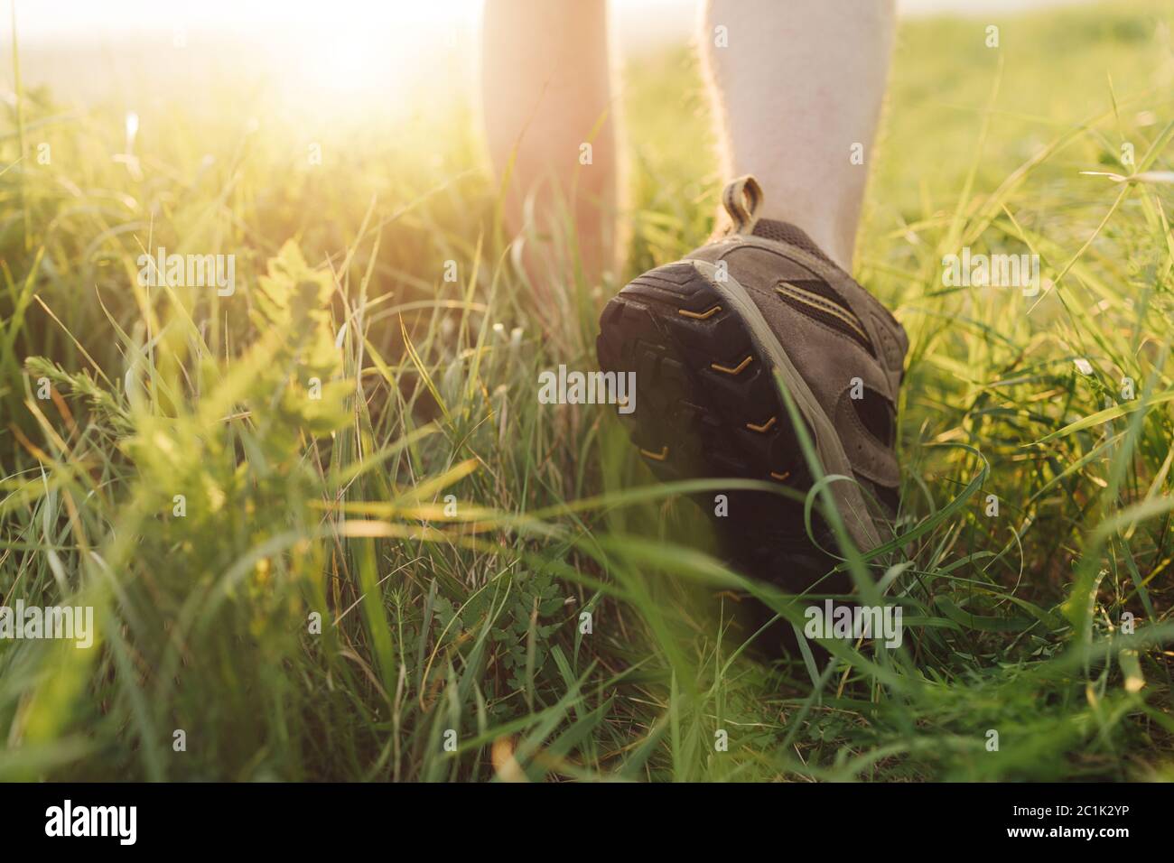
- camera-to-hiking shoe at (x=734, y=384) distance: 30 inches
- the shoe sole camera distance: 30 inches
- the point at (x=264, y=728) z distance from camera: 26 inches
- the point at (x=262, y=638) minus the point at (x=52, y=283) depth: -15 inches
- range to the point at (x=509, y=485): 35 inches
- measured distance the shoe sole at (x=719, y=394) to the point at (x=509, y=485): 7 inches
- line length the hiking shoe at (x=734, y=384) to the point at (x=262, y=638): 12 inches
